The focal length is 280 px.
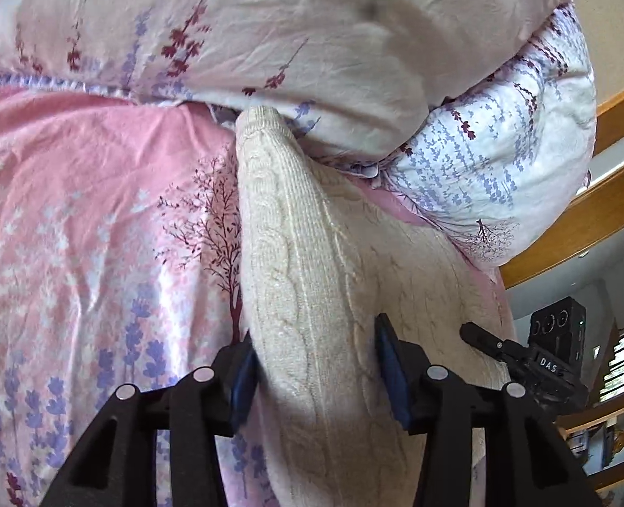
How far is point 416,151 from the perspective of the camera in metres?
0.240

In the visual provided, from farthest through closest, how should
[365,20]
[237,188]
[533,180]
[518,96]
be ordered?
[533,180], [518,96], [237,188], [365,20]

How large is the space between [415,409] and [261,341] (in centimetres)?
5.8

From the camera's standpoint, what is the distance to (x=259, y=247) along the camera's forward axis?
0.109 meters

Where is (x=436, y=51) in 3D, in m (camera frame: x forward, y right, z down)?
(0.136, 0.084, -0.138)

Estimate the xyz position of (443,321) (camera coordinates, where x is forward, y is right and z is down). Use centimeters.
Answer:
(20.3, 10.7, 5.6)

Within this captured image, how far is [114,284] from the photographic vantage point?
0.326 feet

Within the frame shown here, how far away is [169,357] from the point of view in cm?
10.2

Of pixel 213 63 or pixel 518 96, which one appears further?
pixel 518 96

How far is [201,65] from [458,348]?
0.889 feet

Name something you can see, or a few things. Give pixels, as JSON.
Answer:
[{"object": "pink floral bedsheet", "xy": [76, 213]}, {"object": "cream cable-knit sweater", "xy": [305, 285]}]

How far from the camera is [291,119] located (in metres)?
0.168

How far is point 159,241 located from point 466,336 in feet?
0.806

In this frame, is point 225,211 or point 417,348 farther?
point 225,211

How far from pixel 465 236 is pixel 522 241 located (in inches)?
4.95

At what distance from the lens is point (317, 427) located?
0.265 ft

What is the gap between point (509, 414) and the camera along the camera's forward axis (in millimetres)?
53

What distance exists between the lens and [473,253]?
378 mm
